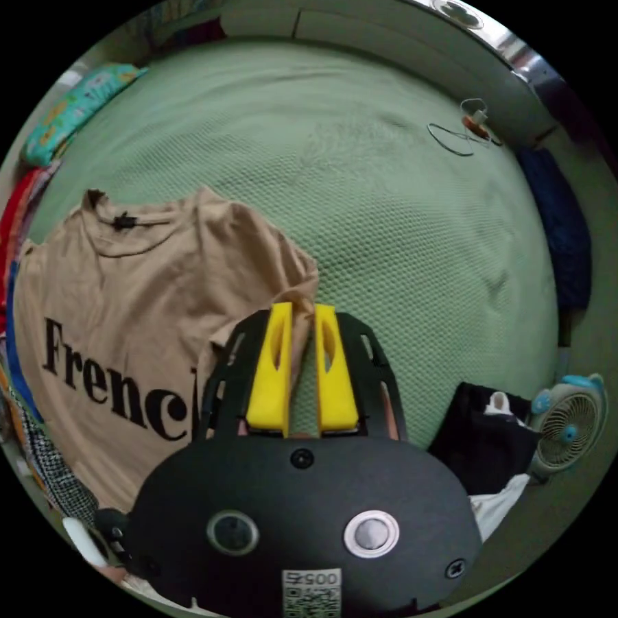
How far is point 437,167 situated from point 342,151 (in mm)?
210

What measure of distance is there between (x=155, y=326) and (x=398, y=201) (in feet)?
1.118

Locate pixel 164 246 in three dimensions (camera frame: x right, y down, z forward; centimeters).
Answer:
(-15.8, -6.9, 16.9)

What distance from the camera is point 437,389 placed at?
0.203m

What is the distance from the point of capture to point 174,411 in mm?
163

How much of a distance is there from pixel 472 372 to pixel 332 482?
0.300 meters

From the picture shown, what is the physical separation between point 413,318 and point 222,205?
0.244 meters

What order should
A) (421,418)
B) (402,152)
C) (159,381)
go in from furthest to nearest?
(402,152) > (421,418) > (159,381)

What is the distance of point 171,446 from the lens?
0.159m

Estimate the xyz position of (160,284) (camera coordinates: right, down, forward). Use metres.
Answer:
(-0.156, -0.026, 0.164)

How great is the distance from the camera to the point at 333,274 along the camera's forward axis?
0.202 meters

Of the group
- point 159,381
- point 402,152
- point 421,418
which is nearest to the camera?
point 159,381

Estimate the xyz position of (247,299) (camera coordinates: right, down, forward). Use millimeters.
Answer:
(-59, -9, 179)

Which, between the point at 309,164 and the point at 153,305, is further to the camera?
the point at 309,164

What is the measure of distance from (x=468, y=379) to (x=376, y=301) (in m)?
0.193

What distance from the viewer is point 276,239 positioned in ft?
0.583

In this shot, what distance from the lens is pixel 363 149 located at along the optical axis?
238 millimetres

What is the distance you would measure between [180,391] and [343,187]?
0.310m

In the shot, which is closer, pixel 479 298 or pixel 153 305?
pixel 153 305

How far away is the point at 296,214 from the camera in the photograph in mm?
203

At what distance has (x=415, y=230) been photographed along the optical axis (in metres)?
0.225

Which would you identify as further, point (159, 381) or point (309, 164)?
point (309, 164)

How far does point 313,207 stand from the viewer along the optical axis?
0.207m
